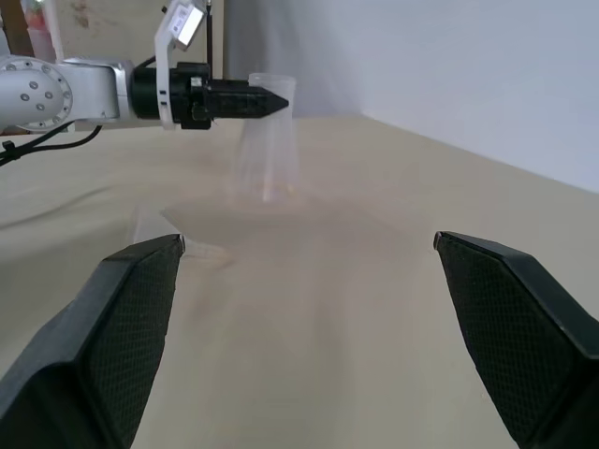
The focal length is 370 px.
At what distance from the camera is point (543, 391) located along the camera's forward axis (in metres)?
0.06

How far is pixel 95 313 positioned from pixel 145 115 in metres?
0.32

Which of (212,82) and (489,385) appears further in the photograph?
(212,82)

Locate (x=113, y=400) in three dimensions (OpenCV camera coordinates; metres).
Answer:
(-0.031, 0.030, 0.063)

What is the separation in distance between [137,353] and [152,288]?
0.01 m

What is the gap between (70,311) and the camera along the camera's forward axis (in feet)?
0.20

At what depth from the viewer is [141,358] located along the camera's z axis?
0.239 feet

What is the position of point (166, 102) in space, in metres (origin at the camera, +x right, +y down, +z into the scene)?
(-0.114, -0.108, 0.325)

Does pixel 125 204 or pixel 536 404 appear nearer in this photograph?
pixel 536 404

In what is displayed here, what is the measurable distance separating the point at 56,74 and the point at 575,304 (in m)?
0.36

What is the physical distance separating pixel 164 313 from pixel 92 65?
309 millimetres

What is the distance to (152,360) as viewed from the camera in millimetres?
77

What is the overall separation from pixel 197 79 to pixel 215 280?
0.18m

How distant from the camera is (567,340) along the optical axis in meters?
0.06

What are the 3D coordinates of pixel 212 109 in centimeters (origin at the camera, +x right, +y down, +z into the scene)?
(-7.3, -10.3, 33.2)

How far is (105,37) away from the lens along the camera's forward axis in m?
0.94

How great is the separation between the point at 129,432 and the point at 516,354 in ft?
0.24

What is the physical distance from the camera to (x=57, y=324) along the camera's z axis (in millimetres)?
60

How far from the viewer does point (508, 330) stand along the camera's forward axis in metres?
0.07

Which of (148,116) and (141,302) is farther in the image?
(148,116)

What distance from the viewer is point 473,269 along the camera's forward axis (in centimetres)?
8.3
